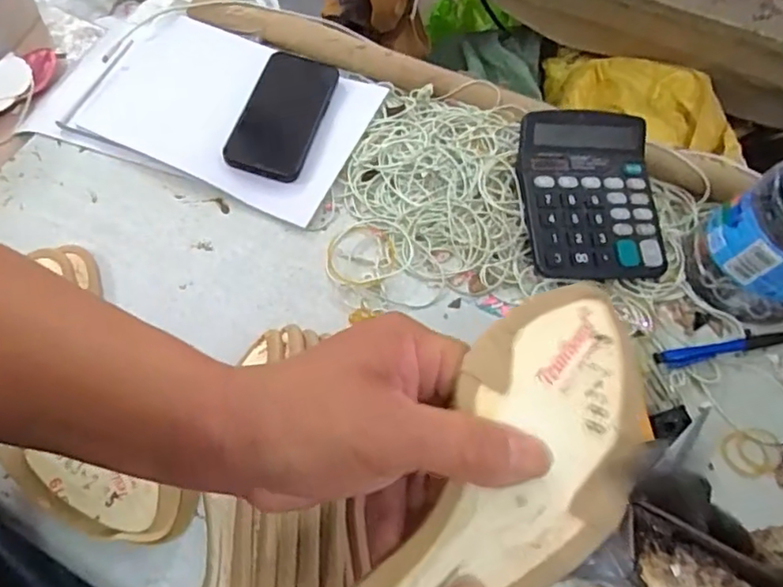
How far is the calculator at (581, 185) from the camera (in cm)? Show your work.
Edges: (592, 111), (592, 281)
Real span parallel to the image plane ≈ 14.7 cm
Span in pixels = 281 − 111 = 170 px
Focal length ≈ 580 px
Depth = focal length × real span / span in pixels = 580 × 14.7 / 170 = 50.2 cm
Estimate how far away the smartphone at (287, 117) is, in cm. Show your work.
Edges: (304, 57), (254, 175)
Real span parallel to the image plane ≈ 12.6 cm
Span in pixels = √((304 − 254)² + (175 − 57)²) = 128 px
Depth = focal length × real span / span in pixels = 580 × 12.6 / 128 = 57.1 cm
